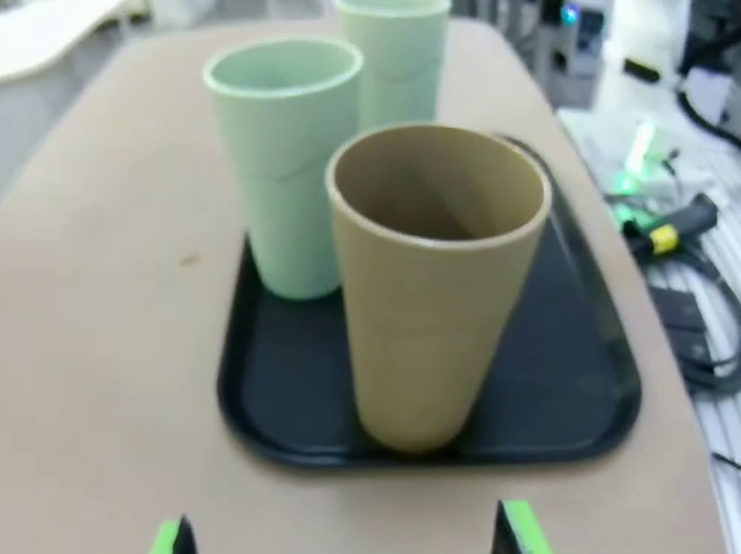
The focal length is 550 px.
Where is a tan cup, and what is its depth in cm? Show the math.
Pixel: (441, 207)
Endpoints: (345, 298), (527, 273)
Apparent size = sqrt((527 - 345)^2 + (298 - 273)^2) = 184 px
True size: about 7.4 cm
Distance from the camera = focal length * true size / apparent size = 550 * 7.4 / 184 = 22.1 cm
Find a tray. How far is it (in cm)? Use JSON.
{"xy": [561, 391], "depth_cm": 31.4}
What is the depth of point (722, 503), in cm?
38.1
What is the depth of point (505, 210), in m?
0.225
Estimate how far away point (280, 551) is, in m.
0.272
